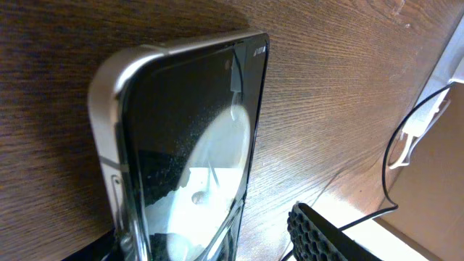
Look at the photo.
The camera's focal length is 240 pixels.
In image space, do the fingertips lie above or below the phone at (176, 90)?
Below
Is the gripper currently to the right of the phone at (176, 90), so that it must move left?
Yes
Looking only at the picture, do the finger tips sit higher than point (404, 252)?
Yes
